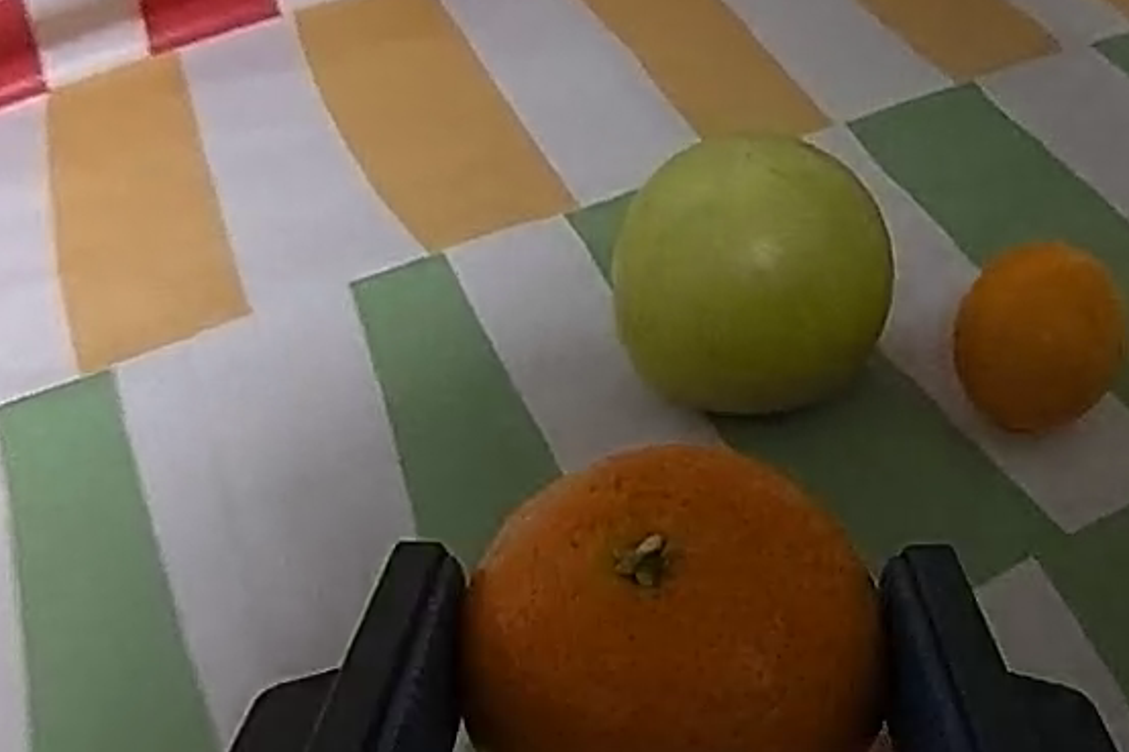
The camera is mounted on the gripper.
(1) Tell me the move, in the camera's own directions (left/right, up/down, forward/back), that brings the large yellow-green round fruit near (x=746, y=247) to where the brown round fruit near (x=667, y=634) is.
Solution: left 1.3 centimetres, down 3.4 centimetres, back 10.3 centimetres
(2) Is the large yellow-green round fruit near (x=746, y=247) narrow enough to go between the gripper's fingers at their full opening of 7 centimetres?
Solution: yes
